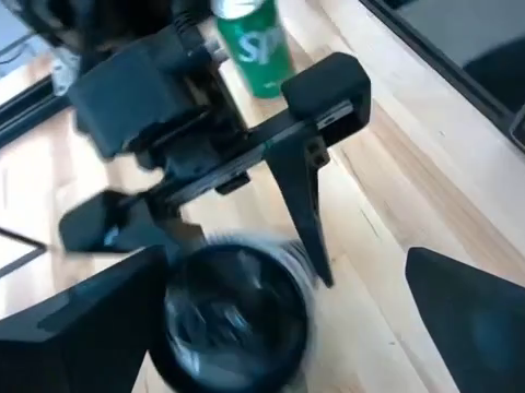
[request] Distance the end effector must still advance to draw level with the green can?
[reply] 28 centimeters
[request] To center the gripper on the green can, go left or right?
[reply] left
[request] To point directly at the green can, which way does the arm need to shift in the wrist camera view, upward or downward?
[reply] up
